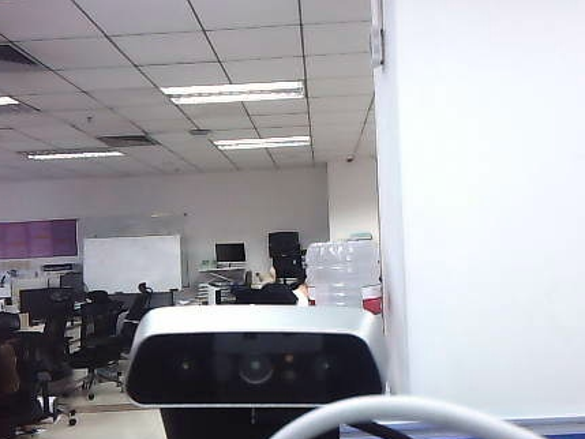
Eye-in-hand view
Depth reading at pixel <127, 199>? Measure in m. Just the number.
5.68
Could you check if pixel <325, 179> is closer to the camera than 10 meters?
yes
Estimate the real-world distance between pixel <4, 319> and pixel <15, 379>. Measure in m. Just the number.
0.35
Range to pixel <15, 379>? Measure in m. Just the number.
3.22
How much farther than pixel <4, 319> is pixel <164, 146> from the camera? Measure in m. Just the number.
2.18
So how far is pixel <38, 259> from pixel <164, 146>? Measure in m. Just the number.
1.49
